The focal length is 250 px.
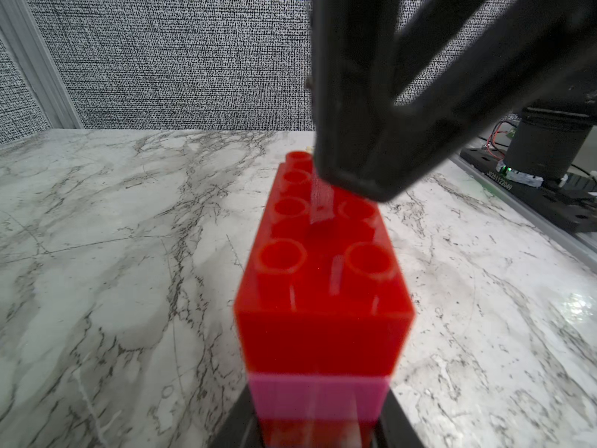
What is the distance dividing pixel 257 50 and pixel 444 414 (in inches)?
22.15

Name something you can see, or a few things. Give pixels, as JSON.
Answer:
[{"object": "top red brick", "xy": [321, 279]}, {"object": "pink brick", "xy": [317, 399]}]

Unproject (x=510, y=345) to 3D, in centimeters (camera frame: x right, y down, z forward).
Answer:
(11.2, 6.0, 12.5)

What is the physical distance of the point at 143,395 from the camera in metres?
0.108

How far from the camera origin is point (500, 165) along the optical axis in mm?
310

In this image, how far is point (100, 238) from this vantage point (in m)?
0.191

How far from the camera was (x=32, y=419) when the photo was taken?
4.03 inches

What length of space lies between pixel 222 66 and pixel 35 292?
0.473 m

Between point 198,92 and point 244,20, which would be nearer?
point 244,20

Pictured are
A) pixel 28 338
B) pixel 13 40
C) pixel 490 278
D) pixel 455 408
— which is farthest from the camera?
pixel 13 40

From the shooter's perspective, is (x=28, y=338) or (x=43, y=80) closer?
(x=28, y=338)

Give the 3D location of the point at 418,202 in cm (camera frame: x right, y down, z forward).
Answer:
(11.8, -2.0, 24.0)

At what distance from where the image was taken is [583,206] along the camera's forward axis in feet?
0.840

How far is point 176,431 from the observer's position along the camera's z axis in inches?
3.82

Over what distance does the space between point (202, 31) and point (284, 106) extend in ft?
0.611

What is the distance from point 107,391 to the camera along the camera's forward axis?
10.9 cm

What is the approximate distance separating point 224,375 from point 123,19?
0.597 metres

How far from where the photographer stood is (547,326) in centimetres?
13.3
